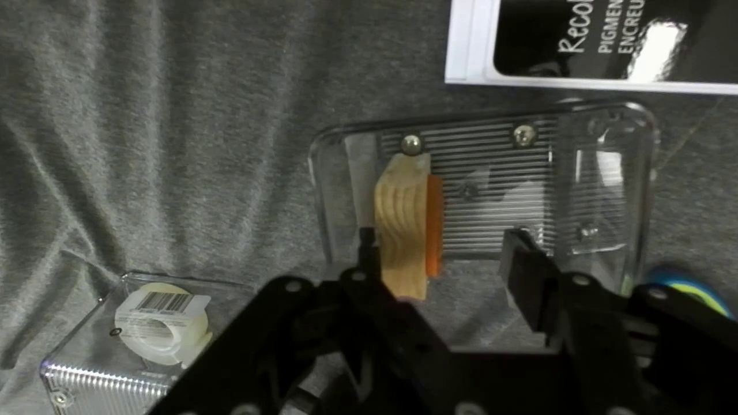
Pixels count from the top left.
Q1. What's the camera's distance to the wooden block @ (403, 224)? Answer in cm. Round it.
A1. Judging by eye, the wooden block @ (403, 224) is 16 cm from the camera.

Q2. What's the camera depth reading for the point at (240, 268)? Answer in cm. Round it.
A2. The estimated depth of the point at (240, 268) from the camera is 26 cm.

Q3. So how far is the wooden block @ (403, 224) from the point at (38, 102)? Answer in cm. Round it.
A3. A string stretched from the wooden block @ (403, 224) to the point at (38, 102) would measure 22 cm.

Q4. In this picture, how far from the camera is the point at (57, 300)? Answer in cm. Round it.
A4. Relative to the camera, the point at (57, 300) sits at a depth of 29 cm.

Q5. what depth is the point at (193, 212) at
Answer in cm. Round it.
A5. From the lens, the point at (193, 212) is about 25 cm away.

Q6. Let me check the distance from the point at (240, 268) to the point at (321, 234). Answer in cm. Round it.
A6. distance from the point at (240, 268) to the point at (321, 234) is roughly 6 cm

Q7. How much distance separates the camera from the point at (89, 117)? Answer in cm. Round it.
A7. Relative to the camera, the point at (89, 117) sits at a depth of 24 cm.

